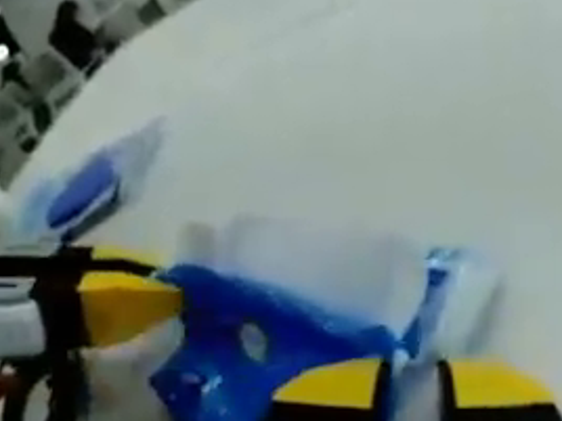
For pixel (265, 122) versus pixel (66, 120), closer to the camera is pixel (265, 122).
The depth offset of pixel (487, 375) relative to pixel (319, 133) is -8.2 inches.
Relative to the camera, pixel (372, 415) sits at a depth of 3.2 inches.
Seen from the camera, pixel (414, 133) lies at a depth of 9.5 inches.
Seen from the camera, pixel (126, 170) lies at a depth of 16.2 inches.
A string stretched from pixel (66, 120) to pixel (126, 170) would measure 22.9 inches.
